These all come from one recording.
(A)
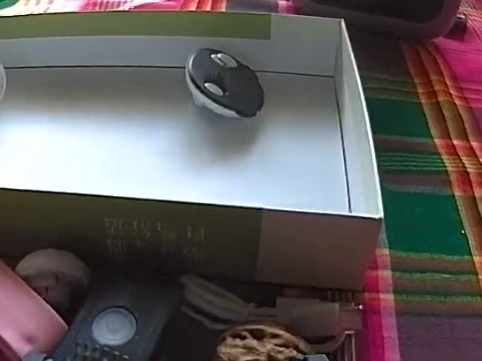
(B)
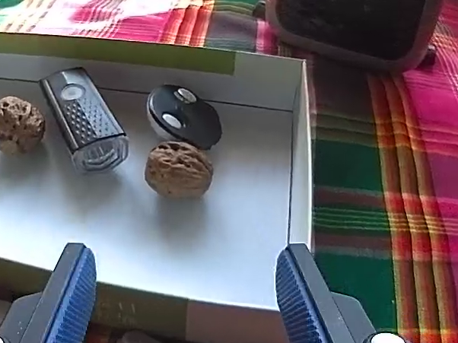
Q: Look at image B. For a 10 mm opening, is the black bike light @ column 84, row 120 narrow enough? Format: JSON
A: {"answer": false}
